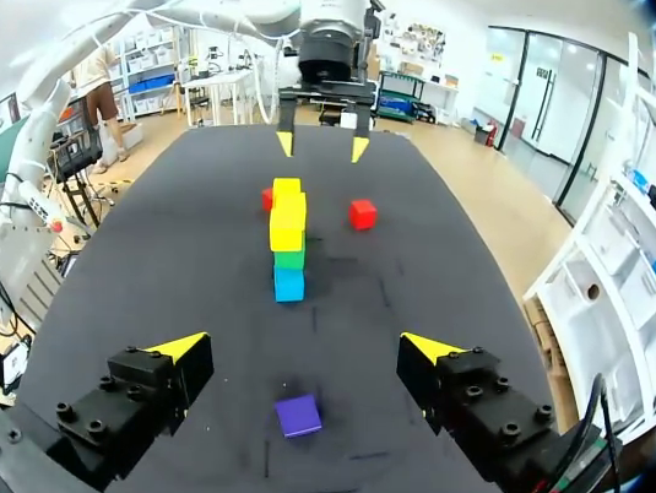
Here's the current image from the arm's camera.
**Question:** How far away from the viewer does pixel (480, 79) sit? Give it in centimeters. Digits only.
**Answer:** 369.7

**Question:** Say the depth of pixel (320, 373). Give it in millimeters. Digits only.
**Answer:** 223

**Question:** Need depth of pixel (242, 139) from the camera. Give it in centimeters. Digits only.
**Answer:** 59.7

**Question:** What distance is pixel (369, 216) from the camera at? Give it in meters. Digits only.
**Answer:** 0.372

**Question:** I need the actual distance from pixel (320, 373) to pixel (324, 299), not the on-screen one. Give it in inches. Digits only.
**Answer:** 3.4

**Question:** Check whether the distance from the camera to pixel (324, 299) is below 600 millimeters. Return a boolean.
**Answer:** true

